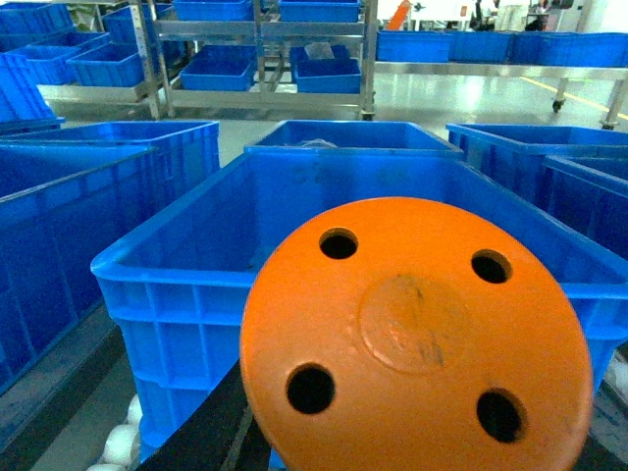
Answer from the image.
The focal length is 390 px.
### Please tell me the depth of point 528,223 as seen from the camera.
33.9 cm

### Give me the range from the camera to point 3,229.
34.1 cm

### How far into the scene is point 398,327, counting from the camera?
7.2 cm

